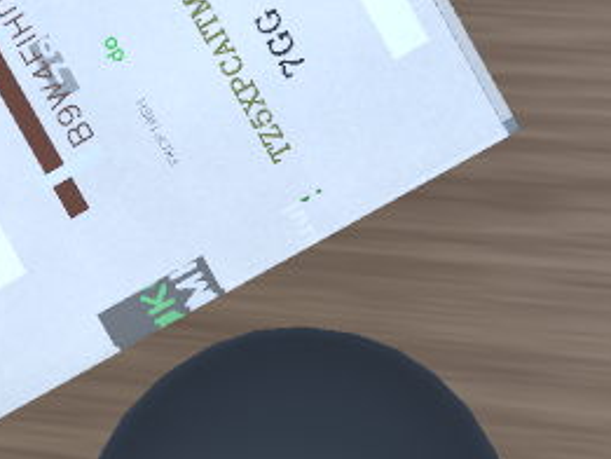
Work out which of the spot at (378, 319) and the spot at (270, 436) is closer to the camera. The spot at (270, 436).
Work out which of the spot at (172, 425) and the spot at (462, 40) is closer to the camera. The spot at (172, 425).
How far does the camera sit from the spot at (577, 352), in centimeters? Approximately 22.2 cm.
Between the spot at (172, 425) and the spot at (270, 436), how far is it, in centimeters? Approximately 1.6 cm.
How much is the distance from the spot at (378, 319) to the spot at (577, 352), in centimeters? Approximately 3.5 cm.
